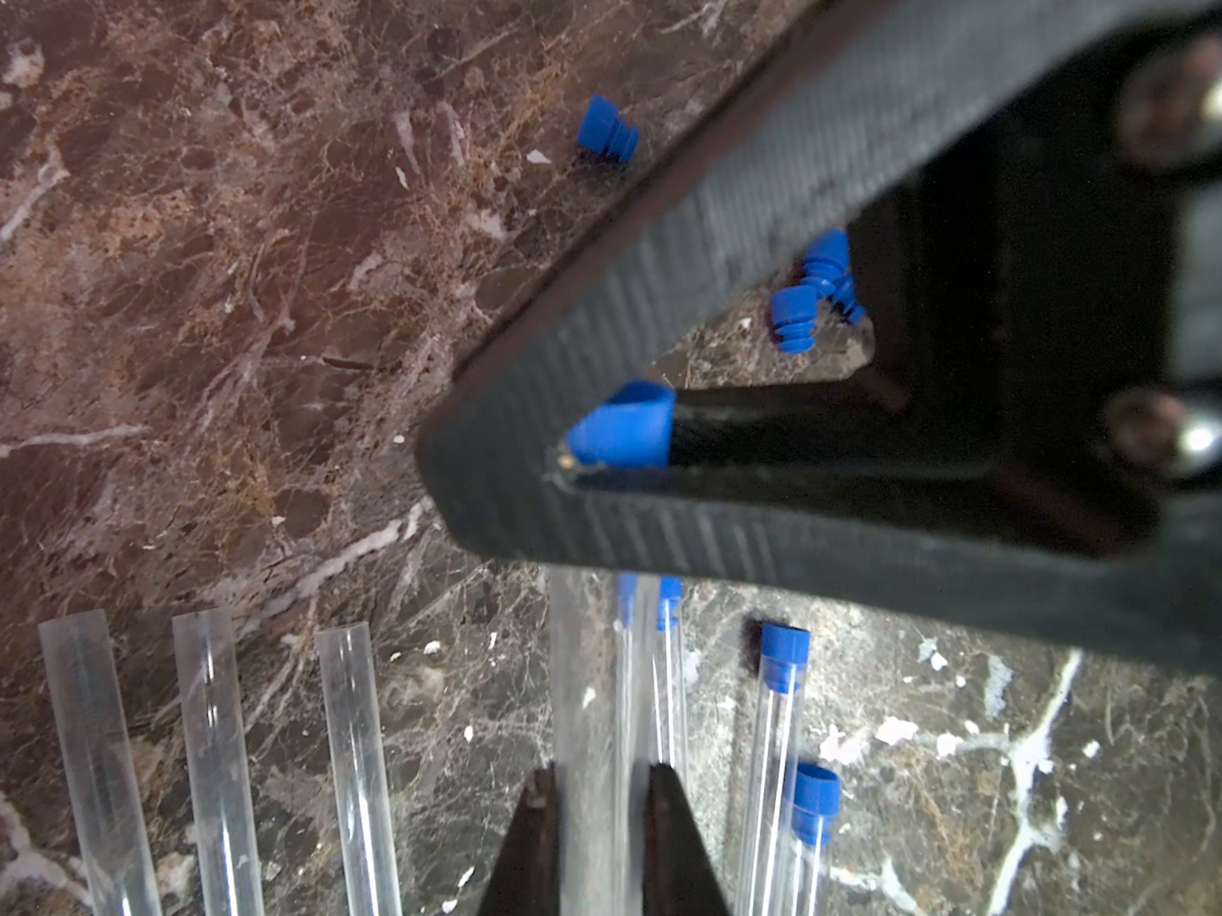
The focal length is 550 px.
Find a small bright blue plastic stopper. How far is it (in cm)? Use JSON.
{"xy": [786, 645], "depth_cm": 18.2}
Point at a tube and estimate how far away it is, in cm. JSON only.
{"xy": [79, 659], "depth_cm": 17.0}
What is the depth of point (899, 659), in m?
0.200
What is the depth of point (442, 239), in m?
0.197
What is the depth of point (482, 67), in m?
0.204
